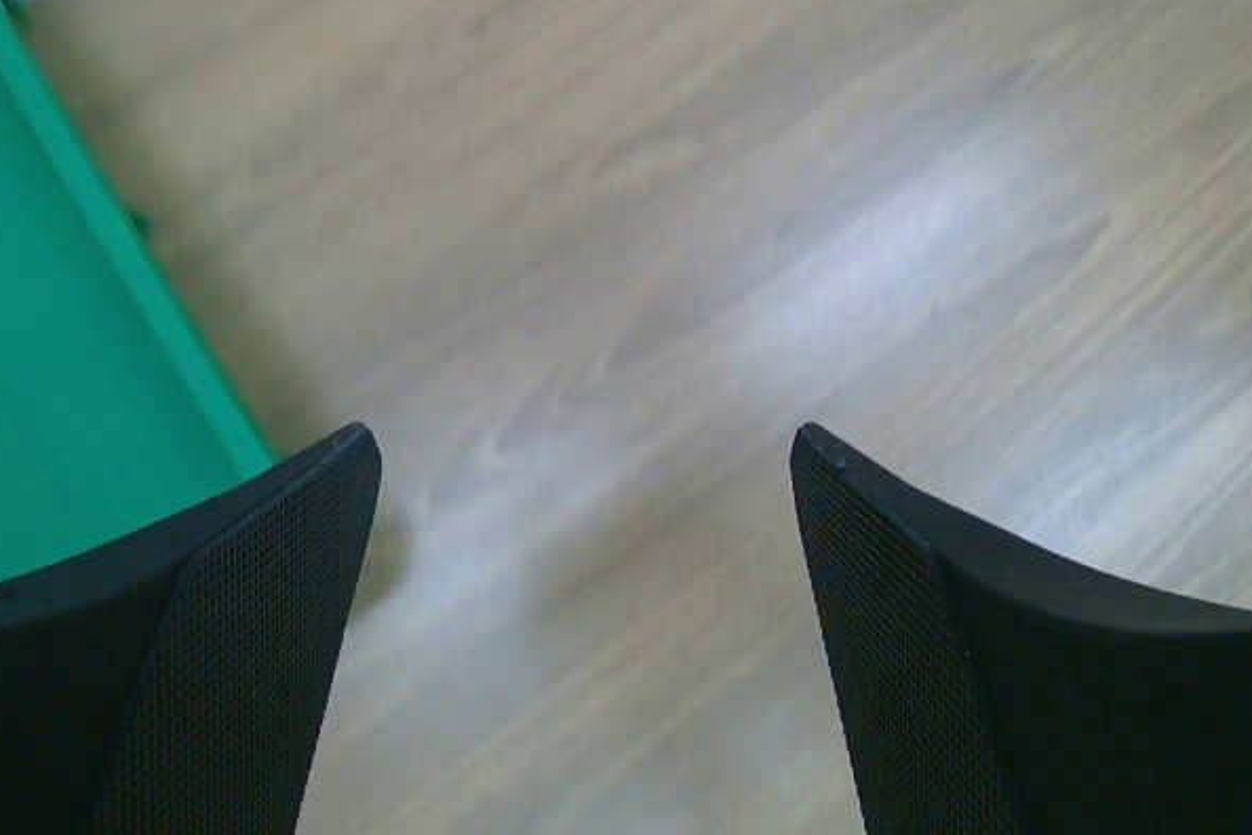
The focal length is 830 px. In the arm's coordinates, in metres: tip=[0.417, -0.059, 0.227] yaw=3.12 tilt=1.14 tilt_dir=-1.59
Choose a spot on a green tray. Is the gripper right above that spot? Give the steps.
Green tray: at (41, 351)
Where the gripper would land: (605, 511)
Error right in the picture ≈ -0.240 m
Error up in the picture ≈ 0.067 m
Picture right, in the arm's axes = (cos(yaw), sin(yaw)) = (cos(3.12), sin(3.12)) = (-1.000, 0.022)
Picture up, in the arm's axes = (-sin(yaw), cos(yaw)) = (-0.022, -1.000)
Move = error right × picture right + error up × picture up = -0.240 × (-1.000, 0.022) + 0.067 × (-0.022, -1.000) = (0.239, -0.072) m
Goal = tip + move = (0.417, -0.059) + (0.239, -0.072) = (0.656, -0.131) m
Distance to move = √(0.239² + (-0.072)²) = 0.250 m
Lined up (within 0.02 m)? 0.250 ≥ 0.02, so no
